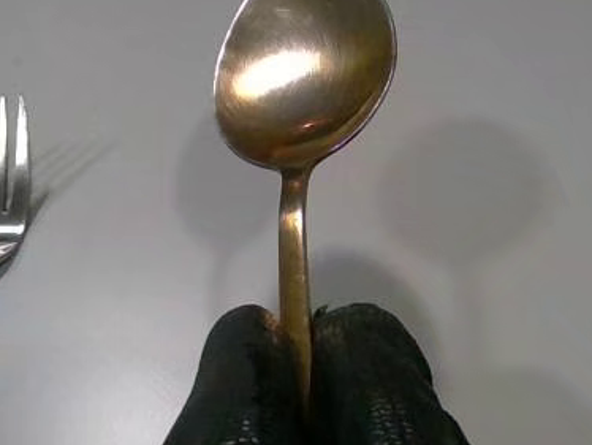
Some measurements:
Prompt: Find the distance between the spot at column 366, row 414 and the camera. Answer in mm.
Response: About 69 mm.

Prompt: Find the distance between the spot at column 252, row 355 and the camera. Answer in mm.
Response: About 79 mm.

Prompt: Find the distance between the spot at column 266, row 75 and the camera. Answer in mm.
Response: About 126 mm.

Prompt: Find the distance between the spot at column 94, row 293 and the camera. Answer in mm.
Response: About 175 mm.

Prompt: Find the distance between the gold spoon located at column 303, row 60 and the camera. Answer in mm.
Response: About 124 mm.

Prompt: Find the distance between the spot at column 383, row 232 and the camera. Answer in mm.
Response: About 191 mm.

